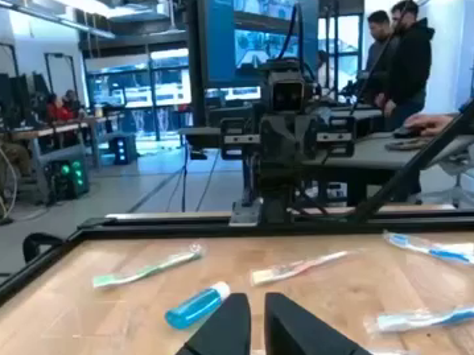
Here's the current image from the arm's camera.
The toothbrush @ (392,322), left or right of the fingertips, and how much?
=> right by 17.8 cm
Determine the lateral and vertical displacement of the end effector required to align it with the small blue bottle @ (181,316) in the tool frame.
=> left by 4.7 cm and down by 19.4 cm
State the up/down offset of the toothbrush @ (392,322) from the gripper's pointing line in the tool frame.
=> down by 18.7 cm
